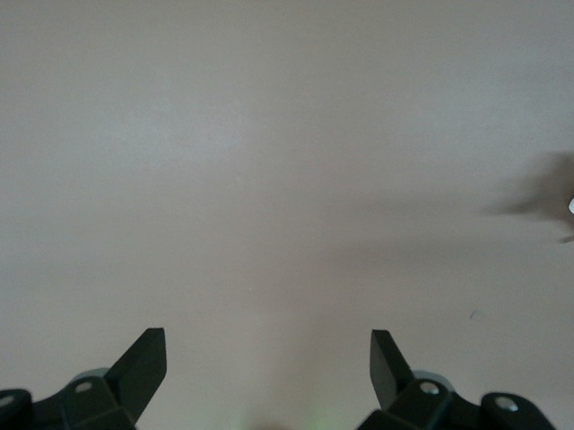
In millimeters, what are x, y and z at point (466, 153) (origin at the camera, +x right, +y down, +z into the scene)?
(302, -112, 590)

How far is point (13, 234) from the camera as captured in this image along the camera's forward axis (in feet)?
2.061

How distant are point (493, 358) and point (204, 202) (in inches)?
24.11

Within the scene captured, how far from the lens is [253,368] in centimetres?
66.5

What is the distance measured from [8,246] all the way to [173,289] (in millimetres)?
312

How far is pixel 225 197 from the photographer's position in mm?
611

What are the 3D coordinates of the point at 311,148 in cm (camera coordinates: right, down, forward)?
(3.7, -12.1, 59.4)

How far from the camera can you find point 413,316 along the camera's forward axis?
641mm

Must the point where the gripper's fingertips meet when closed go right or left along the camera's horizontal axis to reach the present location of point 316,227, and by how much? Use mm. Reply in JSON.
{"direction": "right", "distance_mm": 57}

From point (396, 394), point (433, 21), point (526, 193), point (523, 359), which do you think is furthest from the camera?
point (523, 359)

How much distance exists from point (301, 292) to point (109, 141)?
0.431 m

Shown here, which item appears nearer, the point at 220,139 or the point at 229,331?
the point at 220,139

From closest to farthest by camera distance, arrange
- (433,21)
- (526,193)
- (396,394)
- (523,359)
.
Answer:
(396,394)
(433,21)
(526,193)
(523,359)

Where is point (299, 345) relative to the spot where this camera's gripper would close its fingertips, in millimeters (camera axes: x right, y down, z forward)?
(28, 177, 491)

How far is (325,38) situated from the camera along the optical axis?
564 millimetres

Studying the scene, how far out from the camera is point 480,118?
580 mm

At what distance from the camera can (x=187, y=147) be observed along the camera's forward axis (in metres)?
0.598

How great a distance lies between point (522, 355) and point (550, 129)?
0.414 metres

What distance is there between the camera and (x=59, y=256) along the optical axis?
2.081 ft

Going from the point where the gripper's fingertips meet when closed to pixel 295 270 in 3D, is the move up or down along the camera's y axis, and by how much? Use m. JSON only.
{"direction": "down", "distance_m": 0.032}

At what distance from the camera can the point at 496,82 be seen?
57.0cm

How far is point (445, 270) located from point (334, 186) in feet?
0.834

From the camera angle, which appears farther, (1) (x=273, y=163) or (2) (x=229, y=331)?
(2) (x=229, y=331)

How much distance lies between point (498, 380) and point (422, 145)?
0.471 metres

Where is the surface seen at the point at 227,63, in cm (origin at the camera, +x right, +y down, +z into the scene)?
(-10.3, -25.8, 57.4)

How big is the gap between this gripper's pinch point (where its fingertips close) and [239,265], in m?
0.474

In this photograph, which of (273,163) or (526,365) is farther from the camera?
(526,365)
